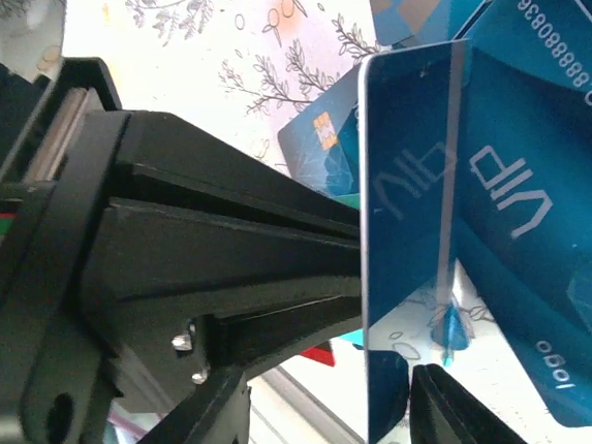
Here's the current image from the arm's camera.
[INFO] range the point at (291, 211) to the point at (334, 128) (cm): 5
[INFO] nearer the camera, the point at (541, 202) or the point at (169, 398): point at (541, 202)
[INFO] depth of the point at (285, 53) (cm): 15
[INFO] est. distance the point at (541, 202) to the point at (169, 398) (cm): 10
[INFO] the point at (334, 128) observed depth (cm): 14
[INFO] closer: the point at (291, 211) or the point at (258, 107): point at (291, 211)
